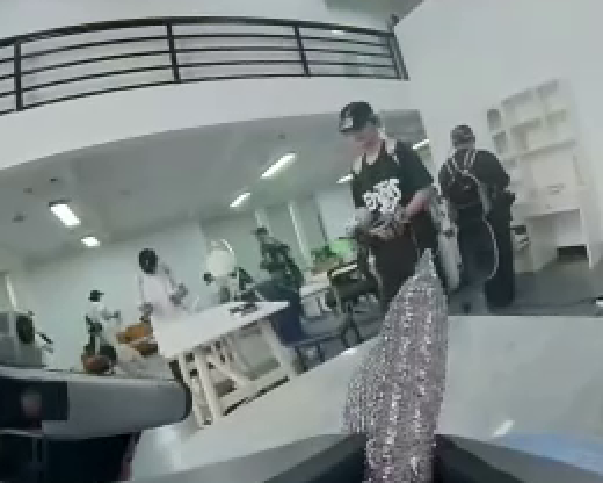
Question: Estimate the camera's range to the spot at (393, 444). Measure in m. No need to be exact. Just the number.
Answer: 0.08

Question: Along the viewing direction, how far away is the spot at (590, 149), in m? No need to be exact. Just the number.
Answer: 2.55

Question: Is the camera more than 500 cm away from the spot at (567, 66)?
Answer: No

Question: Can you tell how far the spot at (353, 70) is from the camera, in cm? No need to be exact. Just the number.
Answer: 423

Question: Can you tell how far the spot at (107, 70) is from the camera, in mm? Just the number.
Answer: 3108

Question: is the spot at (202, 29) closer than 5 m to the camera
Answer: Yes

